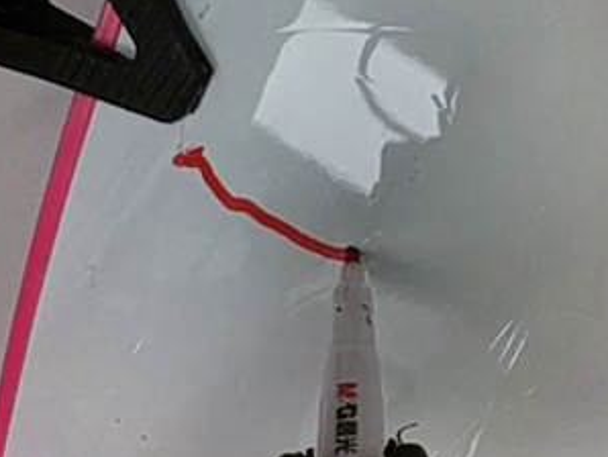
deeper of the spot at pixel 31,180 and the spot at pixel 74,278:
the spot at pixel 31,180
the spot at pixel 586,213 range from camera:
0.15 metres
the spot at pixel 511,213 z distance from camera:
0.15 metres
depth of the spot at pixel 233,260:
0.17 metres
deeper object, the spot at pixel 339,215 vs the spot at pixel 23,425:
the spot at pixel 23,425
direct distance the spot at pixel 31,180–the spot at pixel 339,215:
0.23 metres
